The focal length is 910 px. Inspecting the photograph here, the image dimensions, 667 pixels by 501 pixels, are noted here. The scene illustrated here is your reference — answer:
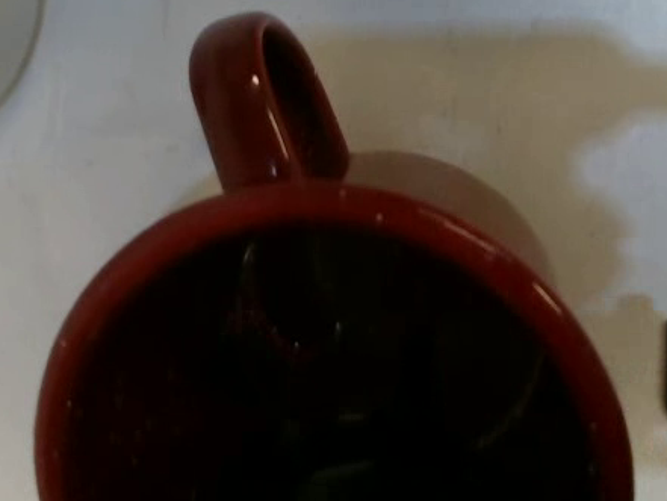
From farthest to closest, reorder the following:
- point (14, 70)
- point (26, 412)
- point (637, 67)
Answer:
point (26, 412) > point (14, 70) > point (637, 67)

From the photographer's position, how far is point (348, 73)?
0.732 ft

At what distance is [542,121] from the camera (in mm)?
217

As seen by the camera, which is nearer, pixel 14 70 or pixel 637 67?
pixel 637 67

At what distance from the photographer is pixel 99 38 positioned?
233mm

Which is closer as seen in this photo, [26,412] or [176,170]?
[176,170]

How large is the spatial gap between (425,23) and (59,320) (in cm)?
12.6

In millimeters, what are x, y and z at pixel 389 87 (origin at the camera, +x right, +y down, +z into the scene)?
(14, -40, 222)

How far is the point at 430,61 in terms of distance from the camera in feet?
0.717

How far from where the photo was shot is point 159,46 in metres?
0.231

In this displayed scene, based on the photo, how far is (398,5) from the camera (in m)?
0.217

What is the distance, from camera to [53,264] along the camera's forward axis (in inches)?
9.86

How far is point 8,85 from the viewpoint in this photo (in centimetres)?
23.9

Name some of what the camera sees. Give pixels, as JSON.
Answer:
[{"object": "mug", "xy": [325, 367]}]

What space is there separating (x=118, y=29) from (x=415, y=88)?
0.249 ft

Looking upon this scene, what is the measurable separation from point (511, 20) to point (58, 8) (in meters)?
0.113

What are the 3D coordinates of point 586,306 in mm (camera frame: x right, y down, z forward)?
(63, 14, 226)
